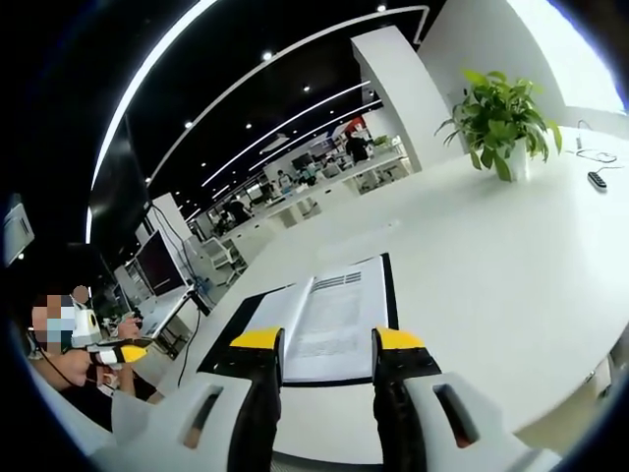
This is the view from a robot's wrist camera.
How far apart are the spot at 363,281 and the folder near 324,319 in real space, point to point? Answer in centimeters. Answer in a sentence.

The distance separating the spot at 363,281 and the folder near 324,319 is roughly 11.4 cm.

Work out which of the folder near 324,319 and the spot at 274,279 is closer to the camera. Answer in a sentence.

Between the folder near 324,319 and the spot at 274,279, the one more in the foreground is the folder near 324,319.

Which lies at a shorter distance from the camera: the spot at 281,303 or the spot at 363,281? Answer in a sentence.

From the camera's viewpoint, the closer of the spot at 281,303 and the spot at 363,281 is the spot at 363,281.

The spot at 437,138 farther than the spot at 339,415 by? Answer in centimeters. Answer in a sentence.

In this image, the spot at 437,138 is behind the spot at 339,415 by roughly 202.8 cm.

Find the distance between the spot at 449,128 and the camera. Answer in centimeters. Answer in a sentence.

Seen from the camera, the spot at 449,128 lies at a depth of 211.3 cm.

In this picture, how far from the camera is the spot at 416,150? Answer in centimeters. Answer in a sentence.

The photo places the spot at 416,150 at a depth of 236.2 cm.

